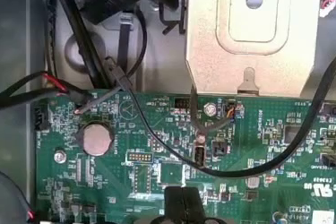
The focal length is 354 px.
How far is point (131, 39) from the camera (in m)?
0.24
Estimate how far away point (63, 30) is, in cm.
23.9
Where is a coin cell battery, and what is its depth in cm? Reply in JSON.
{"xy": [96, 138], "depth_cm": 22.2}
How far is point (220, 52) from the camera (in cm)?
13.3
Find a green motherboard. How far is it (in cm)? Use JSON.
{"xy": [227, 141], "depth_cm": 22.1}
